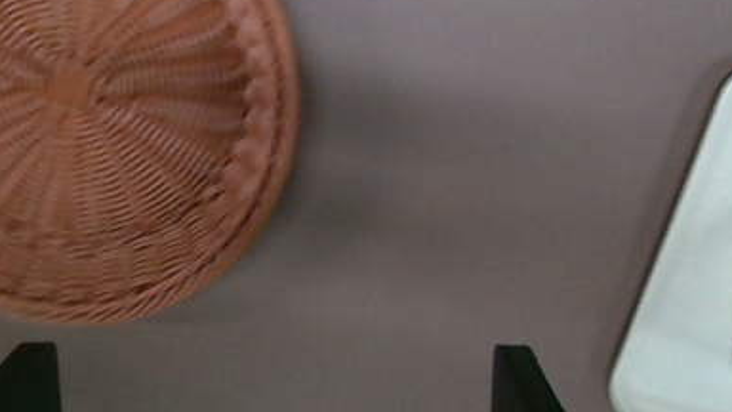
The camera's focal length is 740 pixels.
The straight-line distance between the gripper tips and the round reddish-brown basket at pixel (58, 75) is 35.8 cm.
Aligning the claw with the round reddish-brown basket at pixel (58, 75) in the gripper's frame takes 16.4 cm to the left and 2.8 cm up.
